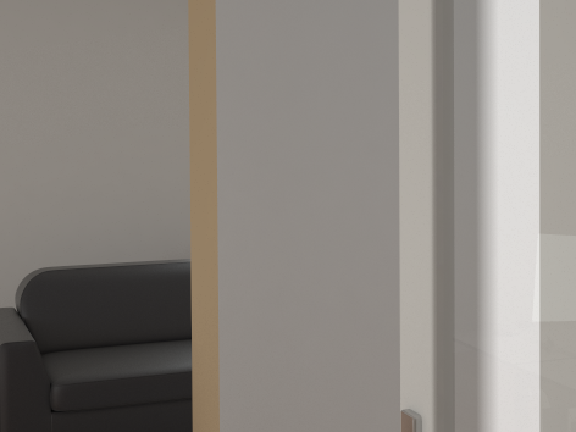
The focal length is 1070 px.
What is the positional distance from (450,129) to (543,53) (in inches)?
11.3

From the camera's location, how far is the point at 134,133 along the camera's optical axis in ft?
21.2

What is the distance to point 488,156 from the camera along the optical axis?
1.58 meters

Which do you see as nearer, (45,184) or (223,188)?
(223,188)

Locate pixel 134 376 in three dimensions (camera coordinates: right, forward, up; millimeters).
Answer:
(-682, 4910, -713)

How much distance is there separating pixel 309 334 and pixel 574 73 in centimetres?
138

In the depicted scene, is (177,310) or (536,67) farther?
(177,310)

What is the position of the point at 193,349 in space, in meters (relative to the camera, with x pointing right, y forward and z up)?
(-0.24, 2.77, -0.34)

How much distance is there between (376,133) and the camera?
263 cm

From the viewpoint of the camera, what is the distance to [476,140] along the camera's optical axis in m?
1.61

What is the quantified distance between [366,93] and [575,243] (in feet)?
4.24

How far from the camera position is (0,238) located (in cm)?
626

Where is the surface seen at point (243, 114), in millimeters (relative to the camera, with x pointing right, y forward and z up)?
(-104, 2513, 239)

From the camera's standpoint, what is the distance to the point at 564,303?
141cm

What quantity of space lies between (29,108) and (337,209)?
13.2ft

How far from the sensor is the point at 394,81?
2.64 meters

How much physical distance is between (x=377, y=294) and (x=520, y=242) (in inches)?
46.5

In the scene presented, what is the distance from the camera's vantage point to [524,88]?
148cm

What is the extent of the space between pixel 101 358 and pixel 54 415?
430mm

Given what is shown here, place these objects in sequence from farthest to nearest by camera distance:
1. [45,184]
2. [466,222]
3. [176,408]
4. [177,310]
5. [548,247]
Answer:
[45,184], [177,310], [176,408], [466,222], [548,247]

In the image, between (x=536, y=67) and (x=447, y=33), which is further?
(x=447, y=33)

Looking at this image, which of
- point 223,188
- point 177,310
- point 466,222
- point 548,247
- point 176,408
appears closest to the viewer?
point 548,247

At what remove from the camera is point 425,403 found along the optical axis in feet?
5.81
